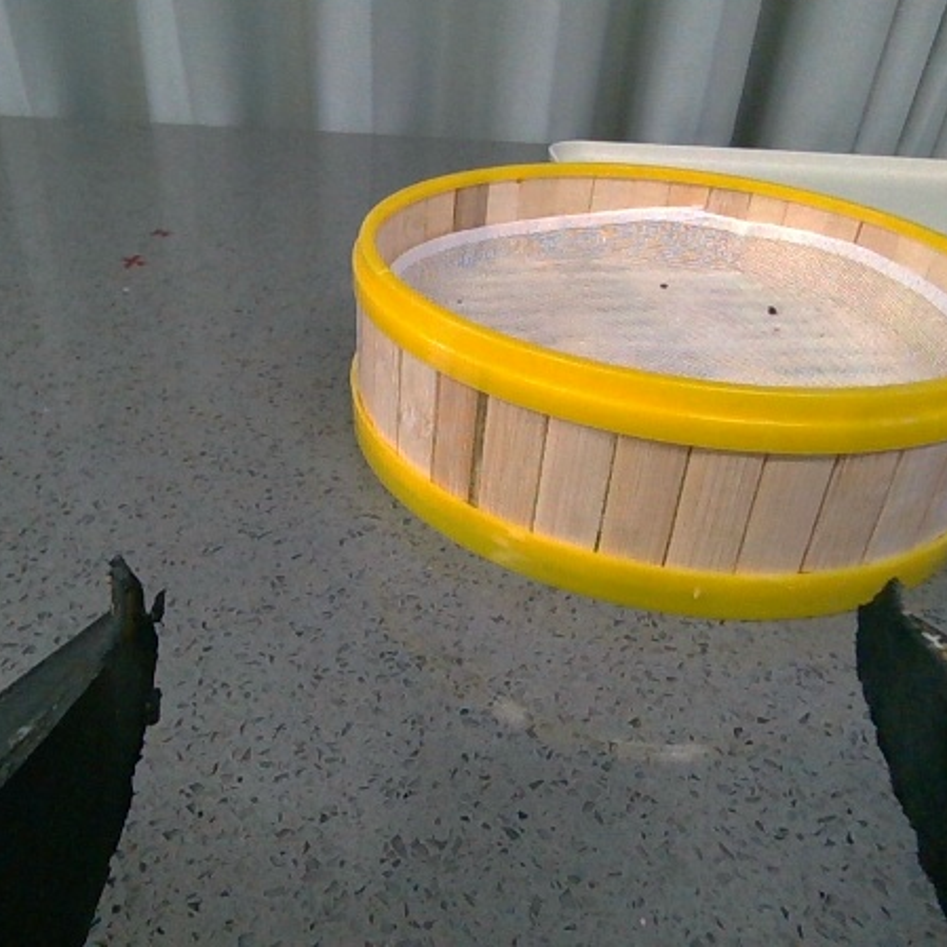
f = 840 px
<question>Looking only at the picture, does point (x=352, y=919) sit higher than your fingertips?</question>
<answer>No.</answer>
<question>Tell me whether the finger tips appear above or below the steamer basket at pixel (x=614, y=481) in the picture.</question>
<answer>The finger tips appear below the steamer basket at pixel (x=614, y=481) in the picture.</answer>
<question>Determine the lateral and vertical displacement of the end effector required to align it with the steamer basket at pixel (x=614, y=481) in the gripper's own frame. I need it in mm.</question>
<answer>The gripper should go 38 mm to the right and 40 mm down.</answer>
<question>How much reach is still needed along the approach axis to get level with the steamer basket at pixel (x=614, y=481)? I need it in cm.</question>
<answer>About 9.7 cm, forward only.</answer>
